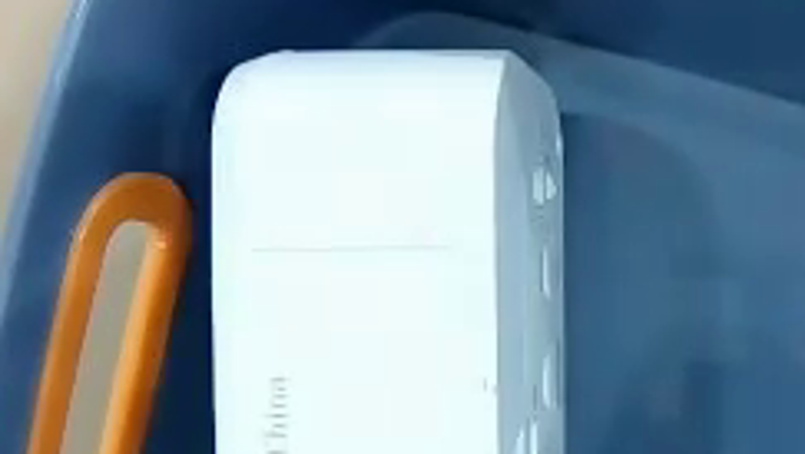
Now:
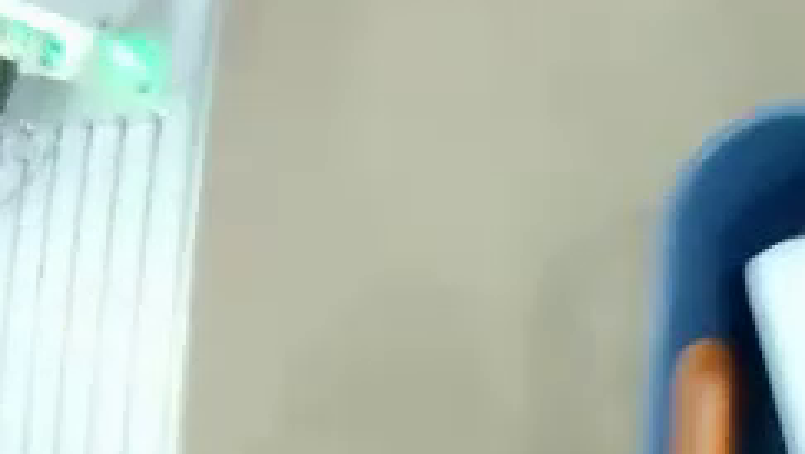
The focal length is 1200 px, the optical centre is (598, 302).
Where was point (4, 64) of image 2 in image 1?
out of view
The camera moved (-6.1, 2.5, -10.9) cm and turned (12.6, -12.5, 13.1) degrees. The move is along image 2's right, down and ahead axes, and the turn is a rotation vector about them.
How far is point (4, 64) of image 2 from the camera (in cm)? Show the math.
Match in image 1: out of view, so can't triangulate
Depth ~ 70.0 cm
